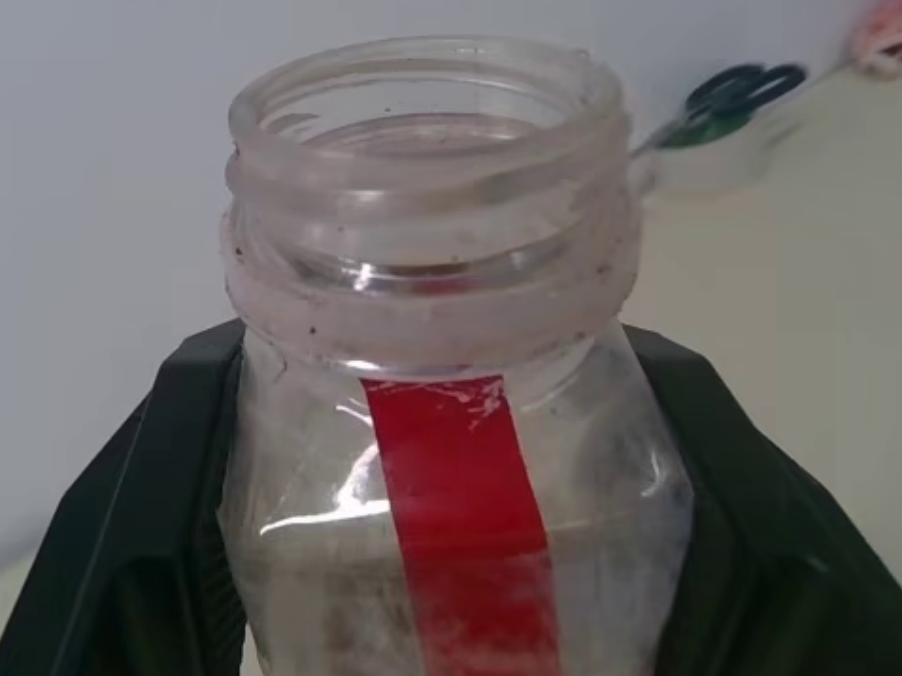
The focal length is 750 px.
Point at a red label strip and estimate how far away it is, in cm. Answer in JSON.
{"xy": [459, 444], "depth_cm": 6.4}
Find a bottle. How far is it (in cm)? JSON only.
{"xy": [393, 552], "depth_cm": 6.2}
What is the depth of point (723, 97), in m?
0.60
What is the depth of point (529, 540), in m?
0.06
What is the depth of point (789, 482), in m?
0.06
